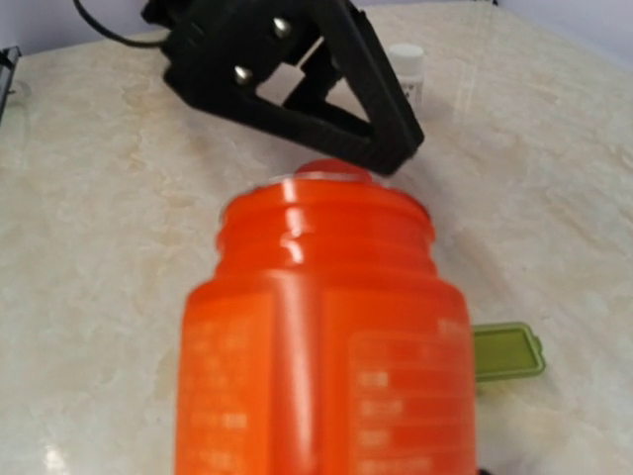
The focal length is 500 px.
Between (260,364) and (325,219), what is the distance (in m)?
0.024

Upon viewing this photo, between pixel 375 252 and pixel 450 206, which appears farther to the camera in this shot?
pixel 450 206

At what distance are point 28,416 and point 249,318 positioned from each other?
193 millimetres

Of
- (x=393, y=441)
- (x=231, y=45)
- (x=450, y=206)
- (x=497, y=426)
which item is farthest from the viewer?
(x=450, y=206)

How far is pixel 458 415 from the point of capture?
69mm

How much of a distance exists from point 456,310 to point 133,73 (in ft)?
1.647

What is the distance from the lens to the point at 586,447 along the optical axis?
195 millimetres

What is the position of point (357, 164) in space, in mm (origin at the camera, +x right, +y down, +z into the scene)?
(16, -26, 176)

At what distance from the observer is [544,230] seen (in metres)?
0.309

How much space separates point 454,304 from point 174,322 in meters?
0.196

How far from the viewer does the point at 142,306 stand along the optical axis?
0.255 m

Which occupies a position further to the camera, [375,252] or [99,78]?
[99,78]

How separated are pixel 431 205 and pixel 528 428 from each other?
16.2 cm

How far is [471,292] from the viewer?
0.873 ft

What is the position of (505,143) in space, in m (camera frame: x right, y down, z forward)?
(0.159, -0.077, 0.393)

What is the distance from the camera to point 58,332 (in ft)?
0.785

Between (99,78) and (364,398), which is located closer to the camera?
(364,398)

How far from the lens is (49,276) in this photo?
27.0 centimetres

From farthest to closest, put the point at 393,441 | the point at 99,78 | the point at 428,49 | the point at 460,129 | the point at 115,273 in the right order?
the point at 428,49
the point at 99,78
the point at 460,129
the point at 115,273
the point at 393,441

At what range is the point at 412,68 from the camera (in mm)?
383

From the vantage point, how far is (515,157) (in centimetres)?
37.5

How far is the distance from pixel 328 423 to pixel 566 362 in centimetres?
21.3

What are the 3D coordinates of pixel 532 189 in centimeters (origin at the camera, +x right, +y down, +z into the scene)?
(15.8, -3.5, 34.3)
